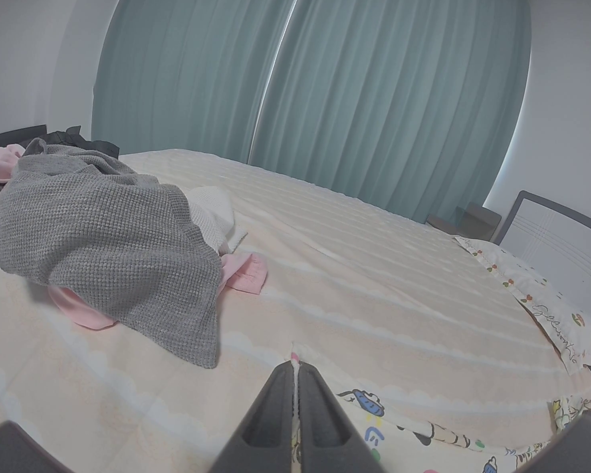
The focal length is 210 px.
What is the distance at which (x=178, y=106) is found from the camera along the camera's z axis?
1195 millimetres

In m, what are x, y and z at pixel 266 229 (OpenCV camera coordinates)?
(-0.050, -0.012, 0.360)

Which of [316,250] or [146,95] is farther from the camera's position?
[146,95]

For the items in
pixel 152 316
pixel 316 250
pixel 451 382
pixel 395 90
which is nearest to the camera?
pixel 152 316

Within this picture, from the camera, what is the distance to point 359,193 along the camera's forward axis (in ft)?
4.25

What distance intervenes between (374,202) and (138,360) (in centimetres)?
138.3

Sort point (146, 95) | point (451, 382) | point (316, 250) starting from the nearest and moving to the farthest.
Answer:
1. point (451, 382)
2. point (316, 250)
3. point (146, 95)

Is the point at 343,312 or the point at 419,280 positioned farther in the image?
the point at 419,280

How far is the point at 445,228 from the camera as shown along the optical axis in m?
1.15

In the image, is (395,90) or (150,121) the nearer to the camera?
(395,90)

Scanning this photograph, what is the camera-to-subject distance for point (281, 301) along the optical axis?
0.708 ft

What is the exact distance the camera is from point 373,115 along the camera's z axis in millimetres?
1118

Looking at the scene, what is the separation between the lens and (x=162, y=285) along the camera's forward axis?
0.14 m

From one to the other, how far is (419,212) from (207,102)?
5.232ft

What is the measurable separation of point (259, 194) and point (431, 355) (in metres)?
0.54

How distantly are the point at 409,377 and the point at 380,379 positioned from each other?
36 millimetres

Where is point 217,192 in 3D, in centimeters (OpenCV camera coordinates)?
(-12.7, -7.4, 32.8)

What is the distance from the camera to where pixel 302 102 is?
1.14m

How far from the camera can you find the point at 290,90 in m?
1.12

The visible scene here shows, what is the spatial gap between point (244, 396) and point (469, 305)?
448 mm

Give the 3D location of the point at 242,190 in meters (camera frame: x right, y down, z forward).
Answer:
(-0.150, -0.134, 0.583)

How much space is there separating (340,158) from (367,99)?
1.322 ft

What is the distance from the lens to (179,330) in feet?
0.43
